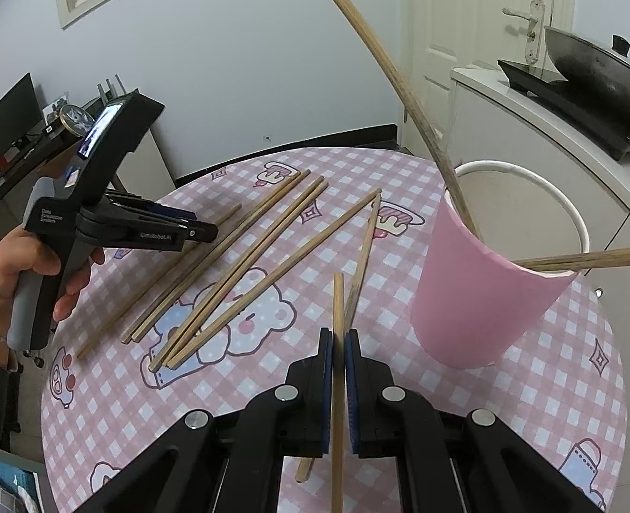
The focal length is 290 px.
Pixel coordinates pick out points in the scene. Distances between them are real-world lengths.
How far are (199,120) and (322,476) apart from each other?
5.221ft

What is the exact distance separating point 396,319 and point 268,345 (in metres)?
0.093

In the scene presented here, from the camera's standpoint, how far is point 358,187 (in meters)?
0.299

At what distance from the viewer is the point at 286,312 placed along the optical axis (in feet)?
0.699

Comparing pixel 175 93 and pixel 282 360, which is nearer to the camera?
pixel 282 360

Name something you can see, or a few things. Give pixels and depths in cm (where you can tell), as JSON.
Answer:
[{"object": "darker wooden chopstick", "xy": [337, 316]}, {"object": "single pink cup", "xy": [477, 298], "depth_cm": 11.3}]

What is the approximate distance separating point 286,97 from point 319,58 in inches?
10.70

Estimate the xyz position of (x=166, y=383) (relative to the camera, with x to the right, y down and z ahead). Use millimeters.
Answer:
(-114, 94, 183)

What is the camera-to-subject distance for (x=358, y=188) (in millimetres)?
299

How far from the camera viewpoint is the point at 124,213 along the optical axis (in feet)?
0.537

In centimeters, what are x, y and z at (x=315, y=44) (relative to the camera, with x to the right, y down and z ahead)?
(-1.7, -107.0, 117.9)

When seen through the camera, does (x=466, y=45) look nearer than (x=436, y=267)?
No

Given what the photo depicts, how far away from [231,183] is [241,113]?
1270 mm

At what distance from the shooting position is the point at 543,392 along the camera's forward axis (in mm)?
139

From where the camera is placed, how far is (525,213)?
136 mm

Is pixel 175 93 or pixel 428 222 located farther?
pixel 175 93

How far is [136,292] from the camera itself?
24.4 centimetres

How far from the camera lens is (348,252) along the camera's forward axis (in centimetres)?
24.3
